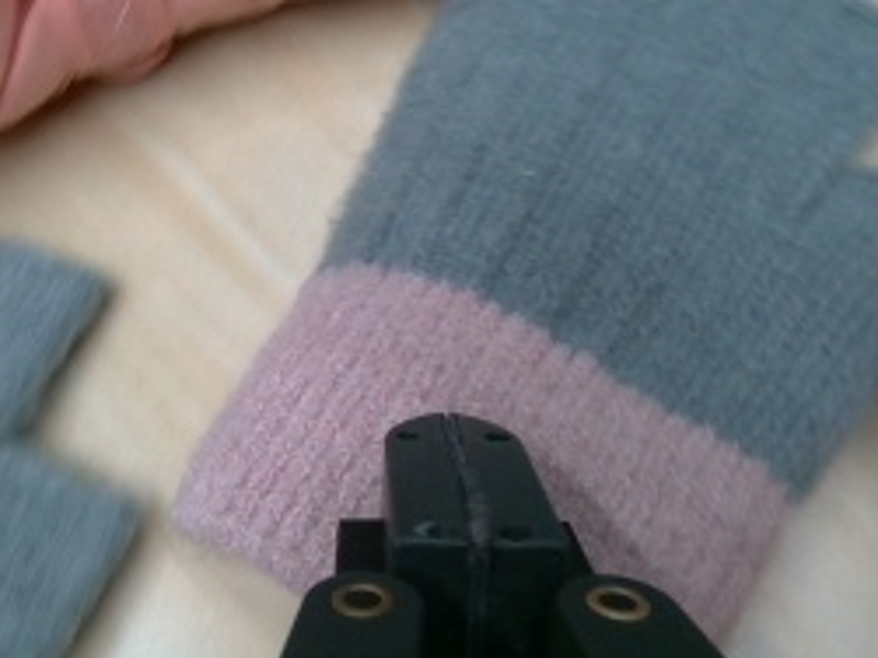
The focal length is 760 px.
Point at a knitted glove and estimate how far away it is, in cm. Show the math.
Pixel: (624, 278)
Edges: (362, 171), (841, 439)
Span in pixels = sqrt((841 - 362)**2 + (439 - 171)**2) = 549 px
Actual span ~ 9.9 cm
Depth = focal length * actual span / span in pixels = 760 * 9.9 / 549 = 13.7 cm
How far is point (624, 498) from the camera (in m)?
0.116
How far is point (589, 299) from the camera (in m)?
0.137
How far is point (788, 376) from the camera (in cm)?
12.9
